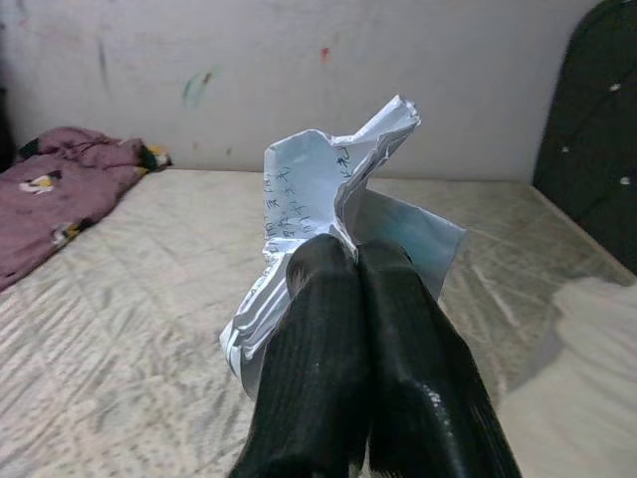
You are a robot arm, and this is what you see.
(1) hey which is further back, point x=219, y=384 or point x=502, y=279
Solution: Point x=502, y=279.
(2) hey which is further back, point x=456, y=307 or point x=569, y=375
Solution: Point x=456, y=307.
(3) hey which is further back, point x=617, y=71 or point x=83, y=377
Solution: Point x=617, y=71.
